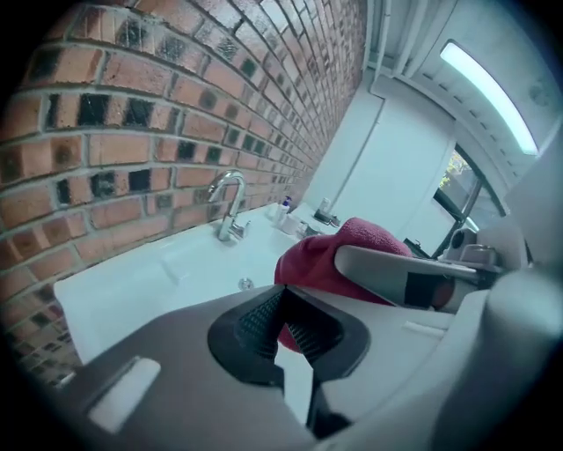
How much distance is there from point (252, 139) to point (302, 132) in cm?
38.9

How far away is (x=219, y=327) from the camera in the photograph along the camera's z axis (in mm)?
51

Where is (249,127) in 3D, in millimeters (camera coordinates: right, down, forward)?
(-99, -287, 341)

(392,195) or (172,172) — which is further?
(392,195)

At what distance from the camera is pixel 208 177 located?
33.3cm

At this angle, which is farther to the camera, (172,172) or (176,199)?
(176,199)

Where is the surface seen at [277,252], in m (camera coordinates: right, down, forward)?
(-0.023, 0.133, 0.595)

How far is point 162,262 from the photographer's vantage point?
27.0cm

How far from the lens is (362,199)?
4.394 feet

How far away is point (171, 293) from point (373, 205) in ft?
5.597

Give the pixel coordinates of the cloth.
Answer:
(321, 265)

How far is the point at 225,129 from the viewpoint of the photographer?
284 millimetres

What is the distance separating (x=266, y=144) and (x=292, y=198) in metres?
0.786

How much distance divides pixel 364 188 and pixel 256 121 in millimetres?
1369

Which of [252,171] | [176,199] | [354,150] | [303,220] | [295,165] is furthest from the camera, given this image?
[354,150]

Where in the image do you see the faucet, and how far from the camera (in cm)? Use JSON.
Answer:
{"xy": [233, 204], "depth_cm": 39.9}

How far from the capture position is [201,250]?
1.220 ft

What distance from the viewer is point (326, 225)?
120.8 cm

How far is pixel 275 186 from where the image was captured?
0.758 m
